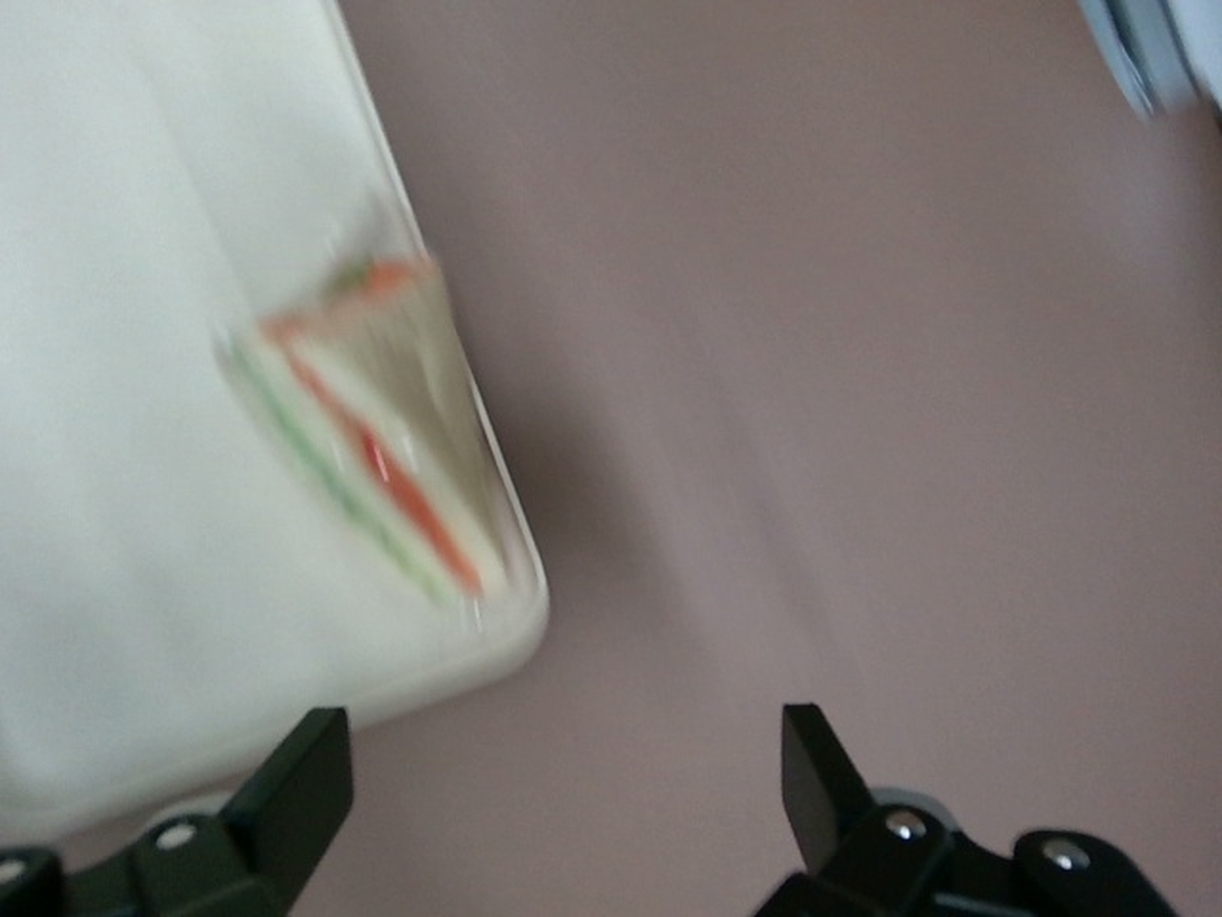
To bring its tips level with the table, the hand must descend 17.1 cm.
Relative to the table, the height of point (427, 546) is 5.8 cm.
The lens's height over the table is 32.4 cm.
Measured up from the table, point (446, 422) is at 6.3 cm.
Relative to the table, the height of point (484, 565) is 4.5 cm.
